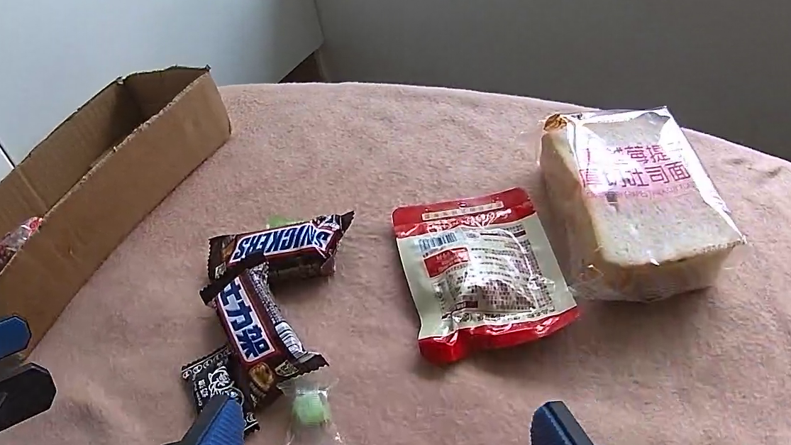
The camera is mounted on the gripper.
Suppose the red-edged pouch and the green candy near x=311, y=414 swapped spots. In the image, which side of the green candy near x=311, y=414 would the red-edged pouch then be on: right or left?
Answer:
left
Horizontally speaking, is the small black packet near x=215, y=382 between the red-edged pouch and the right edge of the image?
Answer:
no
